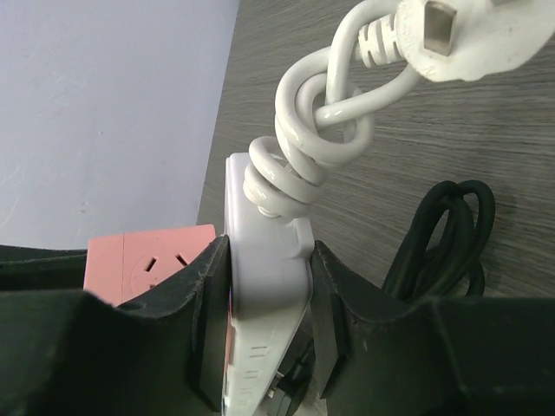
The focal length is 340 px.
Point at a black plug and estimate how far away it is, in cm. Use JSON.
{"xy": [290, 392], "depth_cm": 28.2}
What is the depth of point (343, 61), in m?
0.104
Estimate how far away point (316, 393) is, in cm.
28.3
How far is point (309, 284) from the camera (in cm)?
12.7
